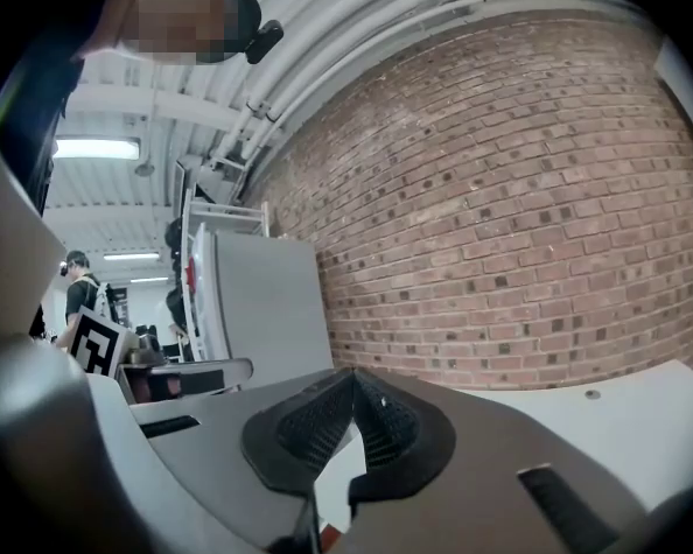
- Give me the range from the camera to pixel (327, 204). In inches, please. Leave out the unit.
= 37.3
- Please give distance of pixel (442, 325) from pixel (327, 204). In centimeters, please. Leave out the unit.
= 83.0
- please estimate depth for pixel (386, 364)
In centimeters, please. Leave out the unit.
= 74.4
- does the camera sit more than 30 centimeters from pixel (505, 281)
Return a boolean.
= True
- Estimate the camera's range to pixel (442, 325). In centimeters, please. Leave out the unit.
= 58.5
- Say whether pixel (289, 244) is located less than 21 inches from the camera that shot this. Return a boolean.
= False
